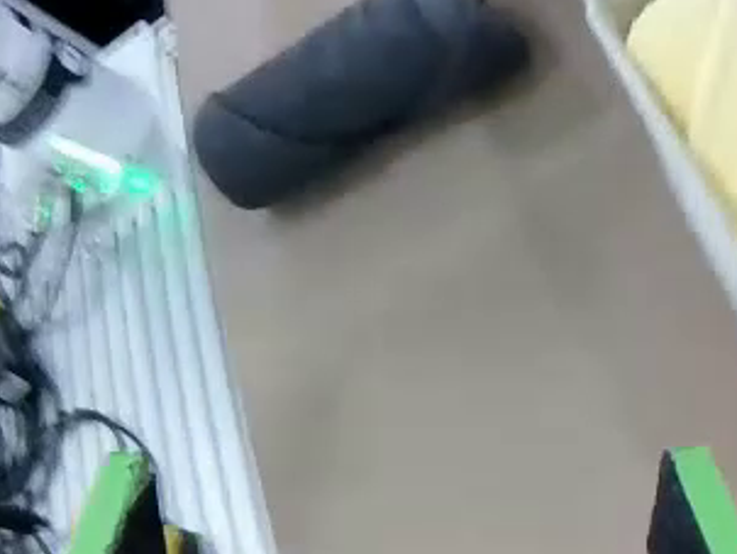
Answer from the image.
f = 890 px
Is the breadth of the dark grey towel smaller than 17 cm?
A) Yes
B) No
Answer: A)
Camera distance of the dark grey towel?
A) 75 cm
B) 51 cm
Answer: B)
